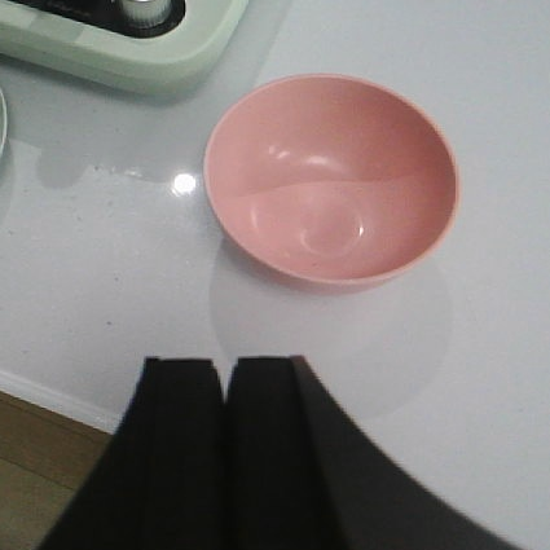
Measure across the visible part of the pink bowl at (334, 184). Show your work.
Actual span ≈ 13.2 cm
Edge pixels: (217, 123), (443, 235)
Span in pixels = sqrt((443 - 217)^2 + (235 - 123)^2) = 252 px
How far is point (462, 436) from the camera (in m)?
0.324
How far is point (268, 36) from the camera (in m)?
0.465
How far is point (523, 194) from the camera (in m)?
0.398
